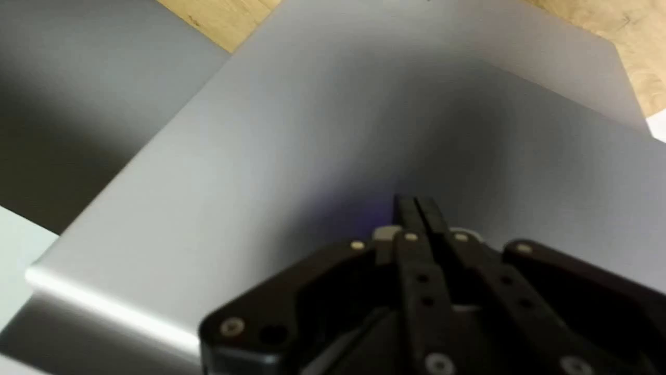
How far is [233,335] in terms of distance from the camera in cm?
8.4

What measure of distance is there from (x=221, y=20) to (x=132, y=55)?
22.4 cm

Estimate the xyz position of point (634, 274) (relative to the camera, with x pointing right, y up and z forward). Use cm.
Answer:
(14.5, -4.1, 18.6)

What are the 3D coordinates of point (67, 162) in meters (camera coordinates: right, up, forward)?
(-0.488, 0.048, 0.698)

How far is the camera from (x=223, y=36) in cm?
79.1

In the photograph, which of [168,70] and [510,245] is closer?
[510,245]

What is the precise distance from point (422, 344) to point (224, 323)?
0.145 ft

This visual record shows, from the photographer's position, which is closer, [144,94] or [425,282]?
[425,282]

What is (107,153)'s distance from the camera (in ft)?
2.38

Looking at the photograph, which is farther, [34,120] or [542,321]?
[34,120]

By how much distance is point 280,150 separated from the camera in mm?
185

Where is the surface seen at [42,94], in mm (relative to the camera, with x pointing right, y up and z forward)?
(-560, 183, 733)

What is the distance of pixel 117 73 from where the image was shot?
0.79 metres

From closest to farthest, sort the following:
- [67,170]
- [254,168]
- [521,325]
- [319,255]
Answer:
[521,325]
[319,255]
[254,168]
[67,170]

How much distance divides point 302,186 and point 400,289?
3.67 inches

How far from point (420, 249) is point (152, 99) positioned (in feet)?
2.67

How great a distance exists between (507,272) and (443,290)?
0.02 metres

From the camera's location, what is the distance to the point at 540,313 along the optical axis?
0.09 m

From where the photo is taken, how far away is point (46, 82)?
0.74 m

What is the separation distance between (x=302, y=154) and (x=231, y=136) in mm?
35

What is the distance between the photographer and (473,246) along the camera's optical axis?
0.12m

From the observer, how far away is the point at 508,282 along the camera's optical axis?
0.10 meters

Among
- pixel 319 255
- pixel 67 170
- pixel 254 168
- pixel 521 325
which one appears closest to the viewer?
pixel 521 325
